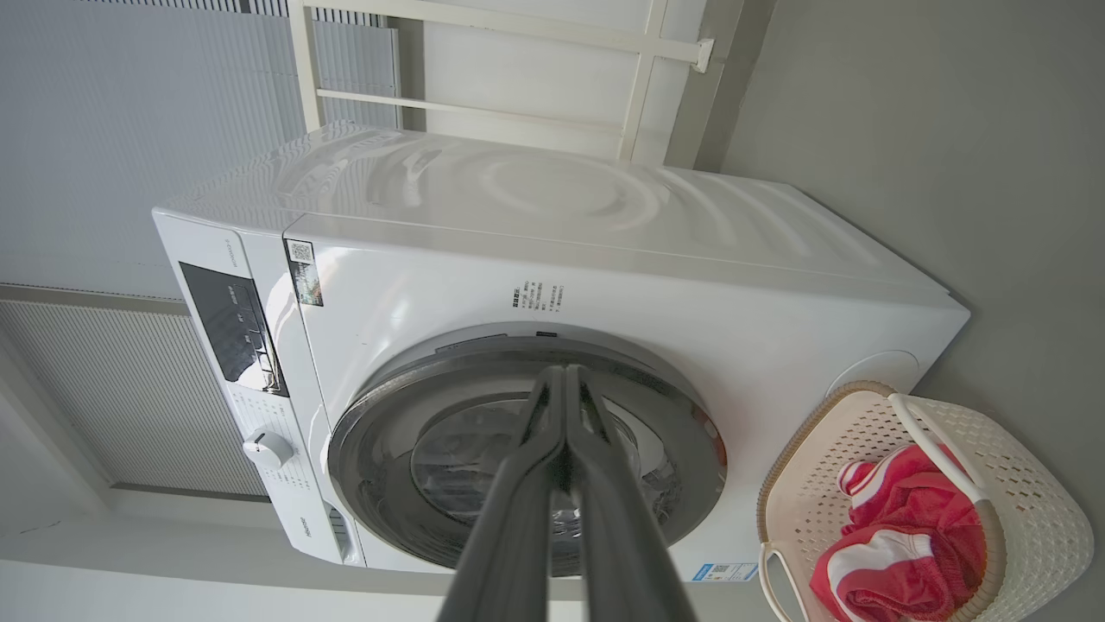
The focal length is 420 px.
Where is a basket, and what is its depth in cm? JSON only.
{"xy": [861, 424], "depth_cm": 48.4}
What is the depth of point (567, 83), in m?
1.178
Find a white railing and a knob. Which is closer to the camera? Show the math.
White railing: at (653, 48), depth ≈ 108.8 cm
Knob: at (266, 447), depth ≈ 53.3 cm
Compare the depths: 53.3 < 108.8
Closer: knob
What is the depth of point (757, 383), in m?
0.478
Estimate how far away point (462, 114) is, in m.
1.222
